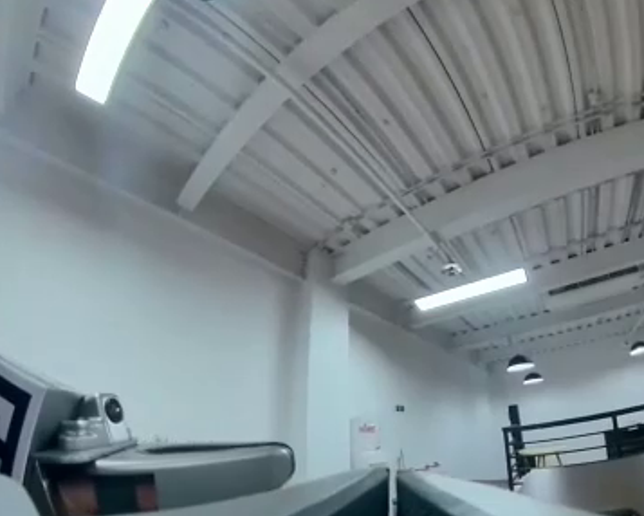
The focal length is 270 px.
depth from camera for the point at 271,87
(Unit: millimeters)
I'd say 1487 mm.
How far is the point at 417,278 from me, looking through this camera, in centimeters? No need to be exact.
Close to 352 cm.
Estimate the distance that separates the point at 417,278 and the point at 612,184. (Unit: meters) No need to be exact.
It comes to 2.54 m.
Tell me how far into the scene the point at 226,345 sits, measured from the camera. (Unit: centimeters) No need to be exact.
I'd say 224 cm.
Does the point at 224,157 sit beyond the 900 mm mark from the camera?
Yes.
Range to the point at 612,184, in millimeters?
That's 1718 mm.
